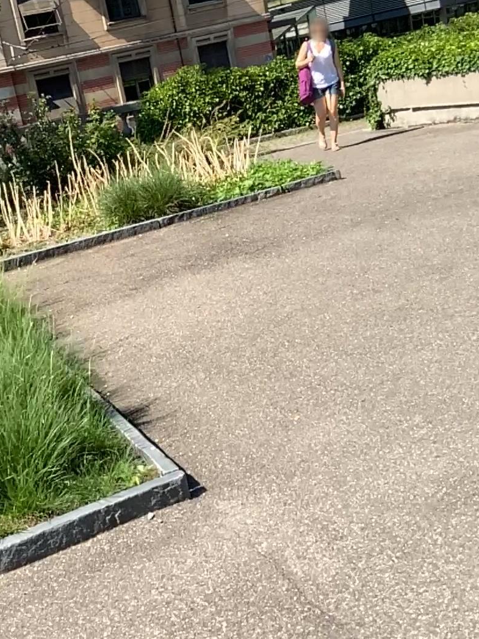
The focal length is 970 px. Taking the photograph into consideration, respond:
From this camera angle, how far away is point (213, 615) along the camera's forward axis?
2640 millimetres

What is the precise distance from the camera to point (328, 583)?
267 centimetres

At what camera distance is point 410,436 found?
3464 millimetres

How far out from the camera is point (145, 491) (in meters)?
3.34

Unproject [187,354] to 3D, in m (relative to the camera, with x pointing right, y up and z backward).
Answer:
(-0.26, -0.17, -4.74)

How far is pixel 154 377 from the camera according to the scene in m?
4.49

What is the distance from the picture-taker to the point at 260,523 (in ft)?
10.1

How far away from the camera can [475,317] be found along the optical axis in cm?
454

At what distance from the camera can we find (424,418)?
3.59 m

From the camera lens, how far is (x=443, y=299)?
4.90 m
